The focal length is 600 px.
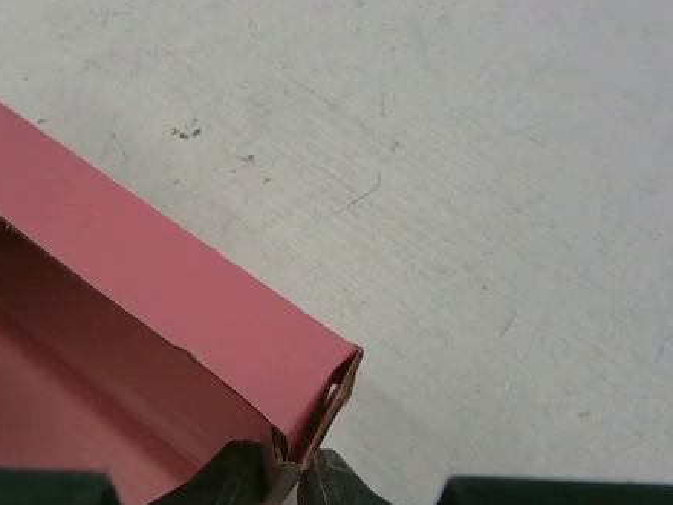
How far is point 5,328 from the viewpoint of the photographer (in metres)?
0.179

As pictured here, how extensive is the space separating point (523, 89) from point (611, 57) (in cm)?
4.8

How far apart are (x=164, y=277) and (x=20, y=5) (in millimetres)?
200

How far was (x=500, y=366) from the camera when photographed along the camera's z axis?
198 mm

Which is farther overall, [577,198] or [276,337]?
[577,198]

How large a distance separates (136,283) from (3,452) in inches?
3.64

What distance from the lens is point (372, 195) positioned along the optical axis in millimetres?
223

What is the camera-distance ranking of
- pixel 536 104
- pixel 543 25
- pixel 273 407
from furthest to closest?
pixel 543 25 → pixel 536 104 → pixel 273 407

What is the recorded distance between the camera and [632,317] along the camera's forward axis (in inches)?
8.41

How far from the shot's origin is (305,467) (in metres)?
0.110

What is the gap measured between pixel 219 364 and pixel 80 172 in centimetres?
5.1

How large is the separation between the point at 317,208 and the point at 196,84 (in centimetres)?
7.4

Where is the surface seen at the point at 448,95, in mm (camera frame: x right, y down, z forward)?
(46, -64, 250)

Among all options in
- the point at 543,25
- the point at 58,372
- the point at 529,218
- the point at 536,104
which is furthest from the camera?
the point at 543,25

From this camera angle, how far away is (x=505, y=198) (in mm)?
230

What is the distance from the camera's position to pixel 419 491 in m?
0.177

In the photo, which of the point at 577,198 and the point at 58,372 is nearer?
the point at 58,372

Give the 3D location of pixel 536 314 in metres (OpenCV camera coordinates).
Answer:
(0.066, 0.021, 0.209)

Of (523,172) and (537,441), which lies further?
(523,172)

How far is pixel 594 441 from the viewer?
19.1 cm

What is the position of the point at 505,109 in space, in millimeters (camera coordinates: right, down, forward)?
(68, -58, 250)

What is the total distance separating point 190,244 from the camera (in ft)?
0.394

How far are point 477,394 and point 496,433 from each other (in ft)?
0.042
